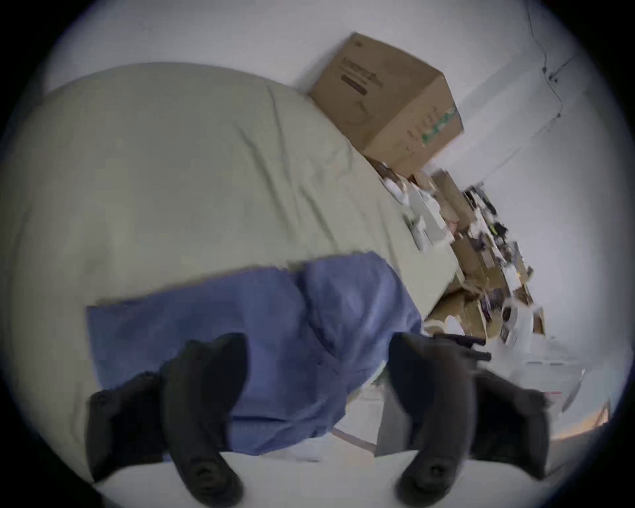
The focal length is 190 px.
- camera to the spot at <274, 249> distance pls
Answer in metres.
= 0.242
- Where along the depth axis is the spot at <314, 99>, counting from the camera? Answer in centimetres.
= 80.5
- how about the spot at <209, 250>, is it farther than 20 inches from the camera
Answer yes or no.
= No.
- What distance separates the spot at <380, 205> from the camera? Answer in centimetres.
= 51.3
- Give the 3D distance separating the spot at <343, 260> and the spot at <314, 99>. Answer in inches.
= 39.9
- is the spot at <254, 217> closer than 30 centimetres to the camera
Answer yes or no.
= Yes.
